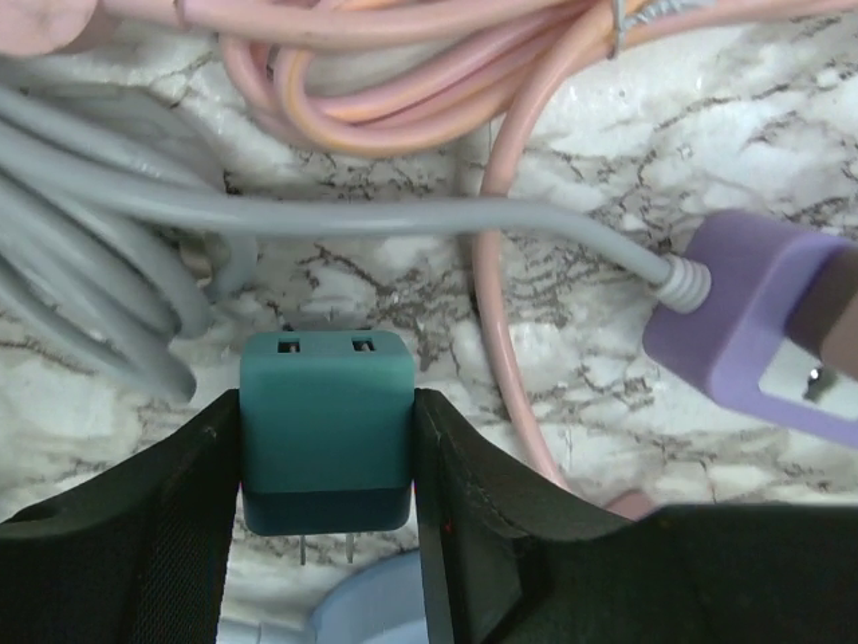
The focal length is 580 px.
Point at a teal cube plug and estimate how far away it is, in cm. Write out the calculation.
Position in the image: (326, 388)
Endpoints: (327, 332), (327, 533)
Size in the image = 533 − 332 = 201 px
Real size ≈ 4.8 cm
Depth = focal length × real size ÷ size in the image = 580 × 4.8 ÷ 201 = 13.9 cm
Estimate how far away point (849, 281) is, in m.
0.128
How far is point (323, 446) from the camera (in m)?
0.132
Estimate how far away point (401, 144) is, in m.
0.136
